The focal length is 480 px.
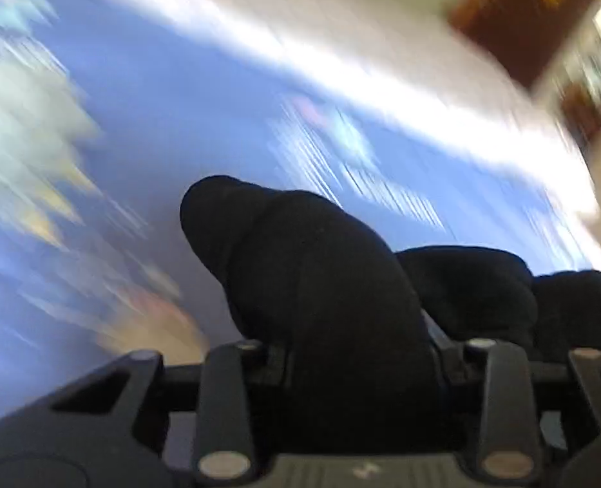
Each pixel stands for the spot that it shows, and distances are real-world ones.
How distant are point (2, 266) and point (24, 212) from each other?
6.0cm

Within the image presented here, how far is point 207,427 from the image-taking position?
73 mm

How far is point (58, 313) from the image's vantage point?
0.298 metres

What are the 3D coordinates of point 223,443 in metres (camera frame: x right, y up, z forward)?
(-0.012, -0.030, 0.069)

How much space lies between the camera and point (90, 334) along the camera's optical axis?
30.1 cm

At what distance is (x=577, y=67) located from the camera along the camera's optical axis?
2.412 meters

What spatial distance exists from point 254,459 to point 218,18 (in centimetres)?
84.4

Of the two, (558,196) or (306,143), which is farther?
(558,196)

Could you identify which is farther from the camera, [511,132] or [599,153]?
[599,153]

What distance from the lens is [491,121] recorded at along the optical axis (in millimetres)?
954

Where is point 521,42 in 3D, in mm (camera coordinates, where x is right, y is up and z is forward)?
(1162, 1081, 2208)

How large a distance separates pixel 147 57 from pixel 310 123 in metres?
0.274

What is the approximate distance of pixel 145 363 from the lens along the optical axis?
0.315 ft

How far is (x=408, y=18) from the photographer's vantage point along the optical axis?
140.3cm

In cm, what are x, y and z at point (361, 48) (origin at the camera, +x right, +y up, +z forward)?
(12.2, 41.0, 94.6)

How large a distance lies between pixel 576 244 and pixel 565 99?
214.9 cm

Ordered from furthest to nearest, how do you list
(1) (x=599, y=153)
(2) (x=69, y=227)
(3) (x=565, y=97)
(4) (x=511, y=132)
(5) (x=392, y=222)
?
(3) (x=565, y=97)
(1) (x=599, y=153)
(4) (x=511, y=132)
(5) (x=392, y=222)
(2) (x=69, y=227)

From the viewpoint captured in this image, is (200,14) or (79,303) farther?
(200,14)

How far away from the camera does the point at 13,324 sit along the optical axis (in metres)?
0.272

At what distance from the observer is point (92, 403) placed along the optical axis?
8.6 cm

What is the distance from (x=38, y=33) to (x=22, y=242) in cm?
38.4

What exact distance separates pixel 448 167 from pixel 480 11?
1637 mm

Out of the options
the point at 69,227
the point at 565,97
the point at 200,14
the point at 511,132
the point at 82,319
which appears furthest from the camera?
the point at 565,97
